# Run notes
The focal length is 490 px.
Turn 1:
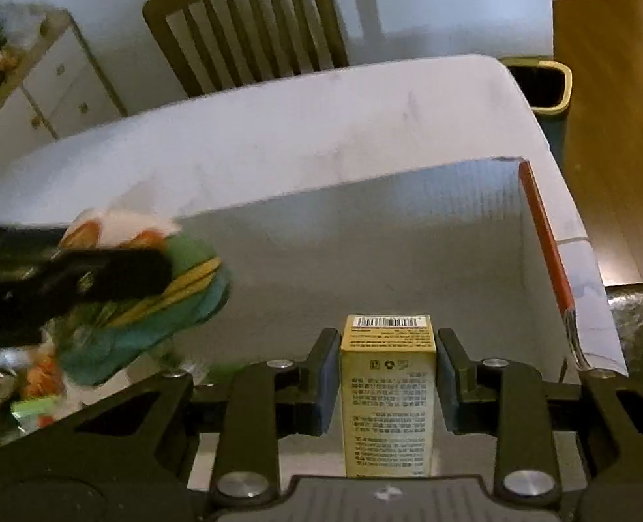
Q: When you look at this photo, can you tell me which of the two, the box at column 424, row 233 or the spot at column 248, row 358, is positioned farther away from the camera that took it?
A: the spot at column 248, row 358
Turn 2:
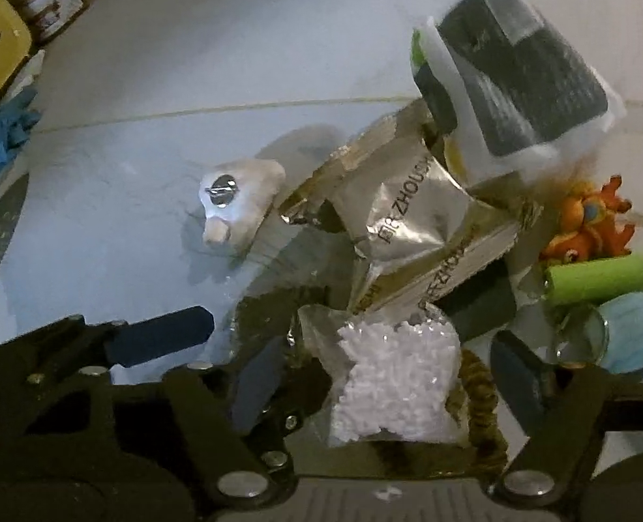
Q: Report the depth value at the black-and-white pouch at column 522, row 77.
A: 19.2 centimetres
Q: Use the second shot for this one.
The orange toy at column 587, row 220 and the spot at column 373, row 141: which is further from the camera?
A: the spot at column 373, row 141
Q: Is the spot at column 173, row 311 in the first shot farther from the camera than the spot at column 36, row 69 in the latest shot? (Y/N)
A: N
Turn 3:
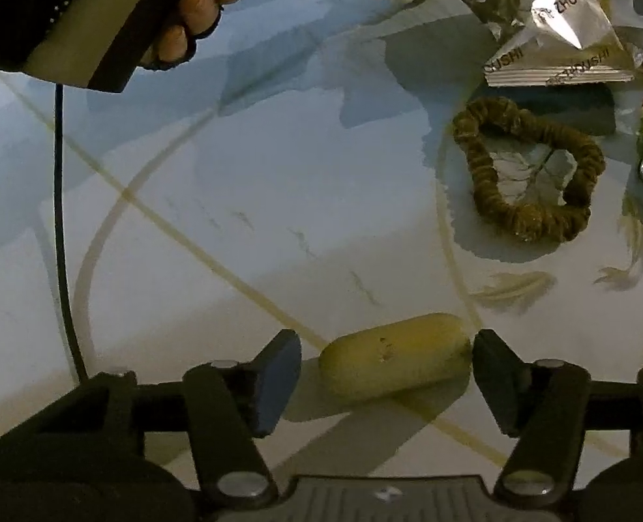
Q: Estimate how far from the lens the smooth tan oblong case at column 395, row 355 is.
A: 15.6 centimetres
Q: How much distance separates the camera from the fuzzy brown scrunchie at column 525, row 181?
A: 19.8 centimetres
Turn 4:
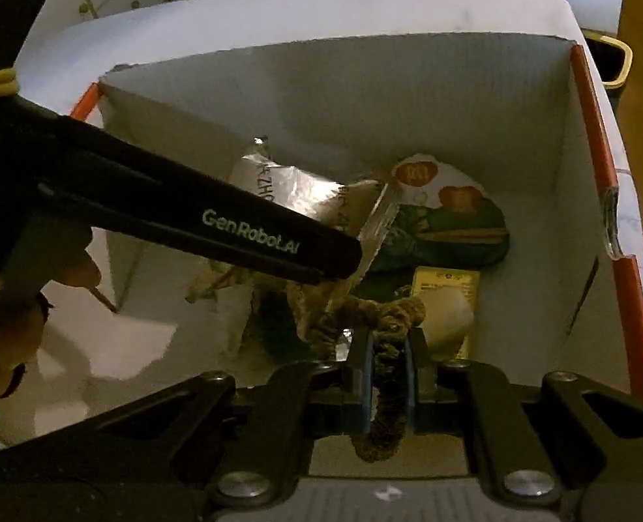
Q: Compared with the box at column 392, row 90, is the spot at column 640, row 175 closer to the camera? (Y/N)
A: N
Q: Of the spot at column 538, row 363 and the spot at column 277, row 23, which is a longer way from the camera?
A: the spot at column 277, row 23
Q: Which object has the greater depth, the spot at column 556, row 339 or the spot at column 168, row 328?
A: the spot at column 168, row 328
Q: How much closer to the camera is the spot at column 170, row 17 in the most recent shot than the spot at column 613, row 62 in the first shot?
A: 97.5 centimetres
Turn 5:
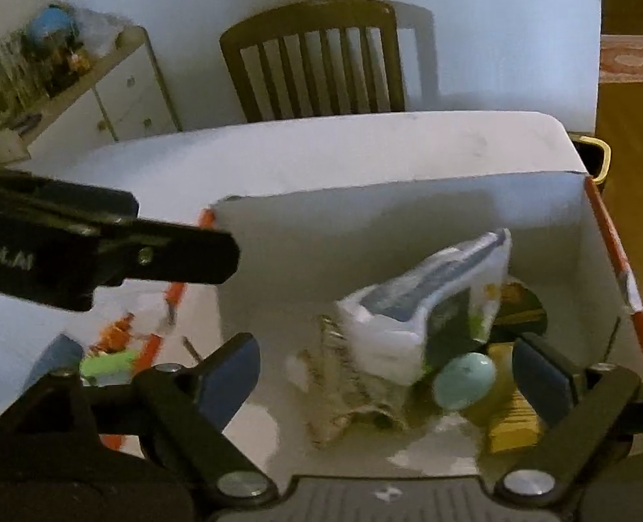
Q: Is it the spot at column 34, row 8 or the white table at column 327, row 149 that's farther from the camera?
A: the spot at column 34, row 8
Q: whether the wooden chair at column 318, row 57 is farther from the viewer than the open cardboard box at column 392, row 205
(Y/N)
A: Y
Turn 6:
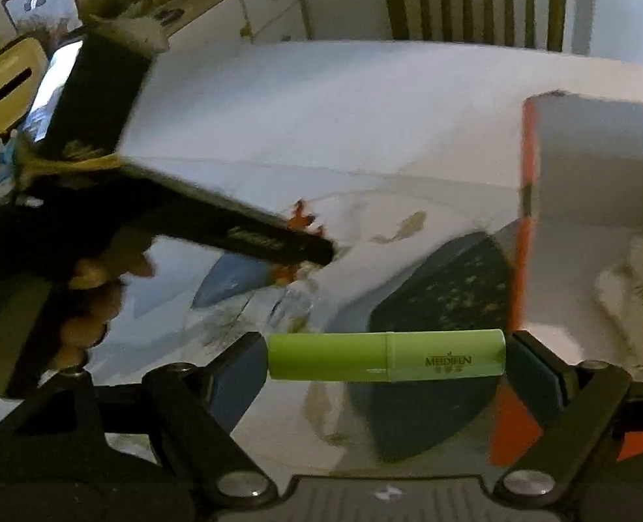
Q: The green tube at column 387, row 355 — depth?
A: 14.6 centimetres
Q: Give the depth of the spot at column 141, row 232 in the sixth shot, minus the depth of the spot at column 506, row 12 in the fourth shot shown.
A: -18.2 centimetres
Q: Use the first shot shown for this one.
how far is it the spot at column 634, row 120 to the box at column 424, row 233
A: 149.6 centimetres
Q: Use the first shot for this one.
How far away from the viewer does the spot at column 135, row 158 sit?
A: 55.8 centimetres
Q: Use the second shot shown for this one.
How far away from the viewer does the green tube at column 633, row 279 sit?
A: 16.8 centimetres
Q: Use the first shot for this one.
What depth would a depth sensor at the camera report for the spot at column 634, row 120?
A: 133.0 centimetres
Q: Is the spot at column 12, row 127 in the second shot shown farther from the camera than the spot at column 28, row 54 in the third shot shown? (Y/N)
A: Y
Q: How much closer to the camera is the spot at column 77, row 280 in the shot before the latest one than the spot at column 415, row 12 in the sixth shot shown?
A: 98.5 centimetres
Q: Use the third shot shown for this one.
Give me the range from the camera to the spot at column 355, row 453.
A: 16.4 centimetres
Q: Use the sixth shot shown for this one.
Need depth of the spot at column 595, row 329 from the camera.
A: 28.0 centimetres
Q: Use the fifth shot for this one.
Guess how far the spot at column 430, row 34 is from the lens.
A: 116.6 centimetres
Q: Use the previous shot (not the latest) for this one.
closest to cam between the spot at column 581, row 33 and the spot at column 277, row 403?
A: the spot at column 277, row 403
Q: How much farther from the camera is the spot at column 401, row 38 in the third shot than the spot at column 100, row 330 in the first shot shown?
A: 8.3 centimetres
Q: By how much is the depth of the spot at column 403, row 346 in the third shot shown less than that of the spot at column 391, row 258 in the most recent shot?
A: 21.0 centimetres
